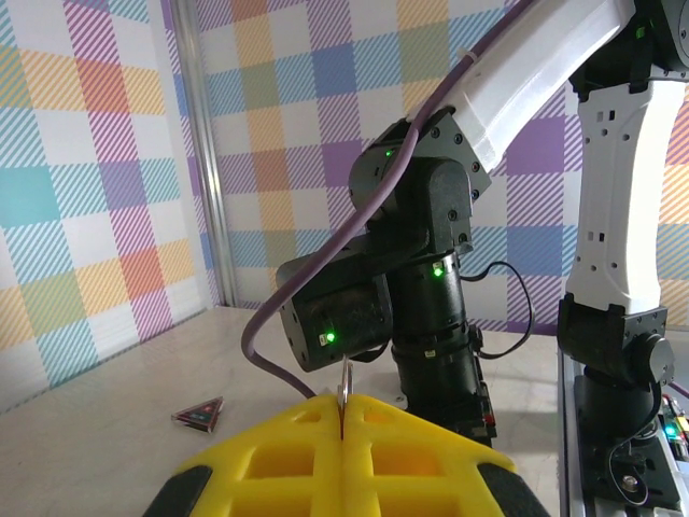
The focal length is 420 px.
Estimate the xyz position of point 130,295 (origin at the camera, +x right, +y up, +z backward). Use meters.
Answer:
(-0.405, -0.069, -0.820)

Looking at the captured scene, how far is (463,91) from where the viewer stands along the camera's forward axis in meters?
0.266

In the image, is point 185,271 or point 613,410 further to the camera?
point 185,271

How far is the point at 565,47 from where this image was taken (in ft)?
0.930

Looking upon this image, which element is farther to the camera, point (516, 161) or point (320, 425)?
point (516, 161)

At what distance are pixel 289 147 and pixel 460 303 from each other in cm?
69.3

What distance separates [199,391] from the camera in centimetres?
60.7

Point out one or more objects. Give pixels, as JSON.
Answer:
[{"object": "keyring", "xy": [342, 386]}]

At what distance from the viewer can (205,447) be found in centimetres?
48.1

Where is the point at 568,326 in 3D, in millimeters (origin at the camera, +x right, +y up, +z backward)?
(228, -66, -415)

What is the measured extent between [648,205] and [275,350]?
0.557 meters

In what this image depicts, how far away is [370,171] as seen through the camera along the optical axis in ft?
0.922

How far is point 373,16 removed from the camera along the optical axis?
29.46 inches

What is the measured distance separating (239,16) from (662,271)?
0.902 m

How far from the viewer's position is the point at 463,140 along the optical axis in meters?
0.261

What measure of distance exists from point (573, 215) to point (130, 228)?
801 mm

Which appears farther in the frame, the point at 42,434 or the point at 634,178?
the point at 42,434

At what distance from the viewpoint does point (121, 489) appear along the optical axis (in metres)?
0.427
